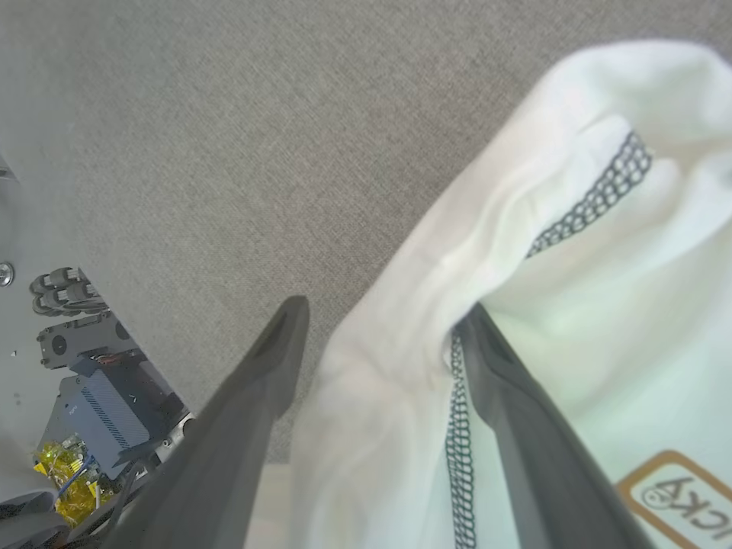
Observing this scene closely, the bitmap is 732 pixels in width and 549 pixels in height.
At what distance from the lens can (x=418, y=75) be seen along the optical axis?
14.2 centimetres

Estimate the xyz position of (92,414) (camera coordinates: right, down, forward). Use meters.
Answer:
(-0.387, 0.199, 0.527)

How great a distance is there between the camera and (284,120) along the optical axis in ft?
0.541

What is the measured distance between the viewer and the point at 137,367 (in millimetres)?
559

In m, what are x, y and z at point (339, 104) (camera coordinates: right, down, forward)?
(-0.011, -0.071, 0.158)

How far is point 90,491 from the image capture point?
55.7 centimetres

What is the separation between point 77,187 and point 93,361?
1.447 feet

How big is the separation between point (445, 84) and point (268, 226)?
94 mm

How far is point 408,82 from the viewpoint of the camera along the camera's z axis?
144 mm

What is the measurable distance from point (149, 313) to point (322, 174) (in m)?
0.125

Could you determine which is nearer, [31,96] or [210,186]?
[210,186]

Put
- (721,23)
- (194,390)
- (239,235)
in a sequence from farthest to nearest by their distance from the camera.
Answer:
(194,390) → (239,235) → (721,23)

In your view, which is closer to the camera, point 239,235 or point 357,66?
point 357,66

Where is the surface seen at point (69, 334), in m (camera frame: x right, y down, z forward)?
(-0.447, 0.090, 0.559)

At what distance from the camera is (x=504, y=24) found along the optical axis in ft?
0.443

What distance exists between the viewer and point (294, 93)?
6.48 inches

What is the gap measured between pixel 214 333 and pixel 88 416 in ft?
1.637

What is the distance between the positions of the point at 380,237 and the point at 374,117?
4.7cm

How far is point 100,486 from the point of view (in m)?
0.550

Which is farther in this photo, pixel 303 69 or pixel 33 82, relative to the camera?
pixel 33 82

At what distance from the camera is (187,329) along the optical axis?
0.194 metres

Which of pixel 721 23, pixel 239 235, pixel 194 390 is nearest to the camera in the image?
pixel 721 23

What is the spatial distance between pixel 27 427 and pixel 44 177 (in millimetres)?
1086
